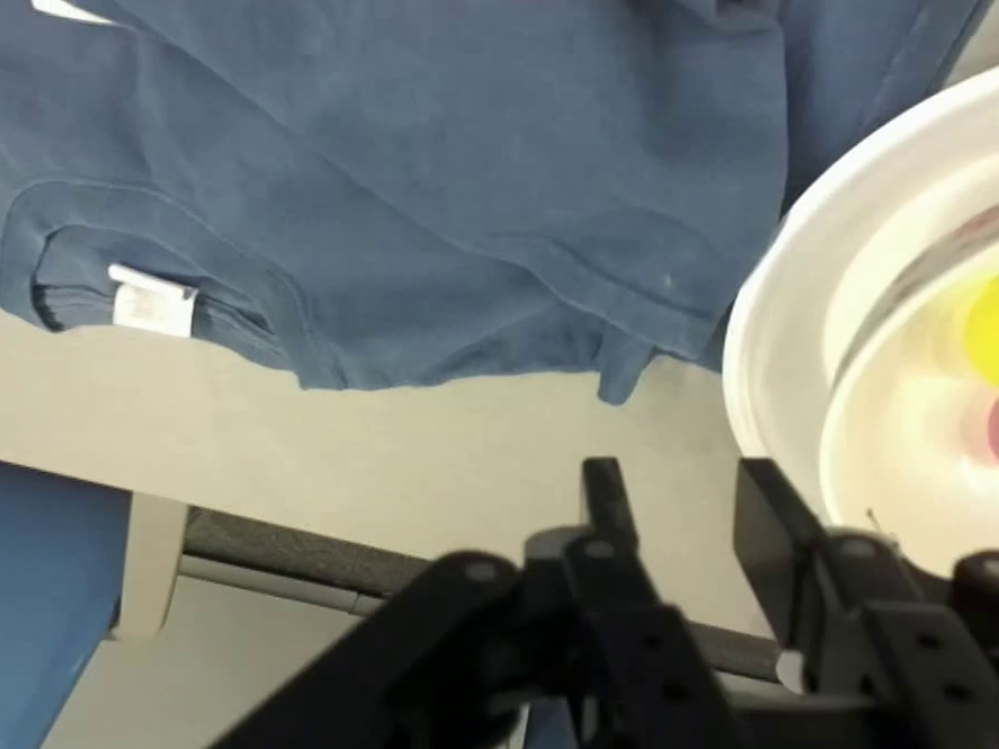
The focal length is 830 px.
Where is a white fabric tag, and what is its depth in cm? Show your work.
Position in the image: (151, 300)
Opposite edges: (115, 294), (192, 309)
Size in the image = √((192 − 115)² + (309 − 294)²) = 78 px
Actual size ≈ 3.6 cm
Distance from the camera = focal length × actual size ÷ size in the image = 830 × 3.6 ÷ 78 = 38.3 cm
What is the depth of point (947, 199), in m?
0.27
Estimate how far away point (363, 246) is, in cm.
33.4
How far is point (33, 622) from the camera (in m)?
0.65
